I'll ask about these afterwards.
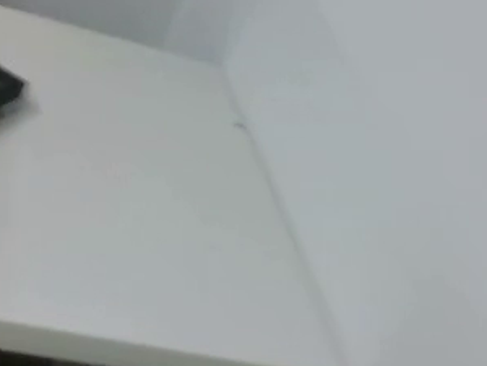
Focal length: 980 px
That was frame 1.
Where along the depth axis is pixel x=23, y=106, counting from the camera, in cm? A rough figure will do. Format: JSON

{"estimate_cm": 111}

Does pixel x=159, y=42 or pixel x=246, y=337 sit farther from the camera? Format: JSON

{"estimate": "pixel x=159, y=42"}

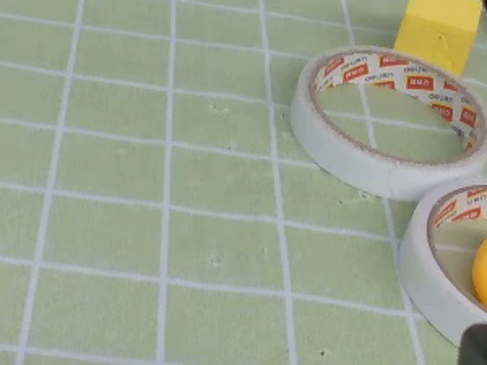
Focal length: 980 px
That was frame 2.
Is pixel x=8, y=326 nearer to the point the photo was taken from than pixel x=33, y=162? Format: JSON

{"estimate": true}

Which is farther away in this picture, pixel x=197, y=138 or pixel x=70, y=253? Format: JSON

{"estimate": "pixel x=197, y=138"}

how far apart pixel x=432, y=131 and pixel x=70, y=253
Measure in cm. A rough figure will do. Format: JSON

{"estimate_cm": 20}

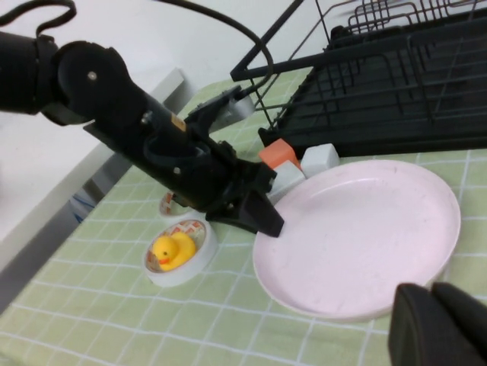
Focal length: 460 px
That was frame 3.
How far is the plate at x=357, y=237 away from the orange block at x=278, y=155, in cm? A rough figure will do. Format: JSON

{"estimate_cm": 15}

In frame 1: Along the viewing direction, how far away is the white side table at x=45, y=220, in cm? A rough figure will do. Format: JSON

{"estimate_cm": 96}

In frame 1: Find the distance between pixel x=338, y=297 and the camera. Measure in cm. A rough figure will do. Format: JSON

{"estimate_cm": 99}

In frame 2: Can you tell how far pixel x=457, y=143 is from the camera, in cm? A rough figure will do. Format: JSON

{"estimate_cm": 48}

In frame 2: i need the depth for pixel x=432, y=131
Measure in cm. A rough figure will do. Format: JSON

{"estimate_cm": 48}

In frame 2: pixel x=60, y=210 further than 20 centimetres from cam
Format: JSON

{"estimate": true}

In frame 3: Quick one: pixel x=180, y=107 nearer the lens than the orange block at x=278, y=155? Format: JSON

{"estimate": false}

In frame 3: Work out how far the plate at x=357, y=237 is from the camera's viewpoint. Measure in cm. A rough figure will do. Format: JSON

{"estimate_cm": 44}

